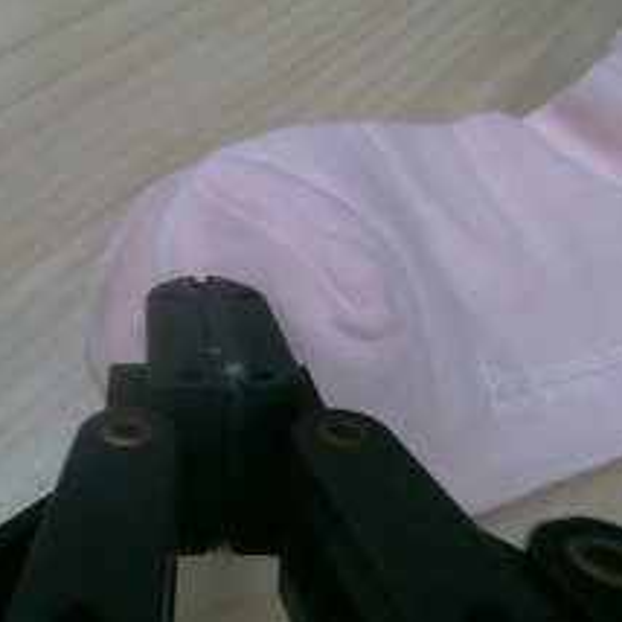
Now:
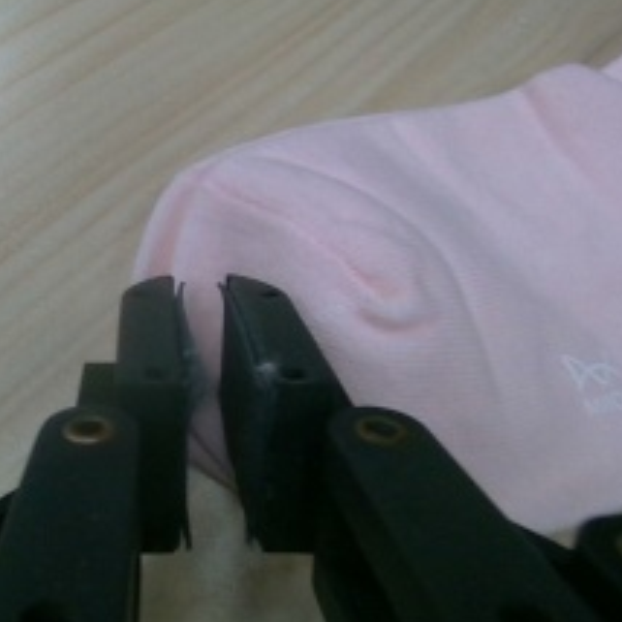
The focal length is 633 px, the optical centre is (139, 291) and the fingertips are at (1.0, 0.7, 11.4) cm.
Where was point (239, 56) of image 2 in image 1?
[231, 98]
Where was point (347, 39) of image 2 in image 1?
[330, 90]
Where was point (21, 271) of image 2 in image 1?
[16, 300]
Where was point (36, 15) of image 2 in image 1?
[35, 32]
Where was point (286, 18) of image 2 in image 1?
[276, 63]
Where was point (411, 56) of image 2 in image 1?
[386, 114]
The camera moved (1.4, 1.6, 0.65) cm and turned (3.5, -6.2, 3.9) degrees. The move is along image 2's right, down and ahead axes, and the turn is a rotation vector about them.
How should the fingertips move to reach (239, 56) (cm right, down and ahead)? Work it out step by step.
Match in image 1: (231, 98)
Lens distortion: small
With the camera's turn undone = (231, 98) rotated by (-3.5, 6.2, -3.9) degrees = (288, 128)
Disparity in y = 128 - 56 = 72 px
Pixels from centre = 128 - 291 = -163 px
Depth = (focal length × move down - pixels from centre × move ahead) / disparity = (633 × 1.6 - (-163) × 0.65) / 72 = (1012.8 - (-105.95)) / 72 = 1118.75 / 72 = 15.5 cm
Right of the camera = (x - centre x) × depth / focal length = (239 - 139) × 15.5 / 633 = 2.4 cm
Down from the camera = (y - centre y) × depth / focal length = (56 - 291) × 15.5 / 633 = -5.8 cm
Offset = (right, down, depth) - fingertips = (2.4, -5.8, 15.5) - (1.0, 0.7, 11.4) = (1.4, -6.5, 4.1) cm
Between the fingers? no
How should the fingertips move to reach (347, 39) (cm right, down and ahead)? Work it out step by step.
Match in image 1: (330, 90)
Lens distortion: small
With the camera's turn undone = (330, 90) rotated by (-3.5, 6.2, -3.9) degrees = (390, 110)
Disparity in y = 110 - 39 = 71 px
Pixels from centre = 110 - 291 = -181 px
Depth = (focal length × move down - pixels from centre × move ahead) / disparity = (633 × 1.6 - (-181) × 0.65) / 71 = (1012.8 - (-117.65)) / 71 = 1130.45 / 71 = 15.9 cm
Right of the camera = (x - centre x) × depth / focal length = (347 - 139) × 15.9 / 633 = 5.2 cm
Down from the camera = (y - centre y) × depth / focal length = (39 - 291) × 15.9 / 633 = -6.3 cm
Offset = (right, down, depth) - fingertips = (5.2, -6.3, 15.9) - (1.0, 0.7, 11.4) = (4.2, -7.0, 4.5) cm
Between the fingers? no
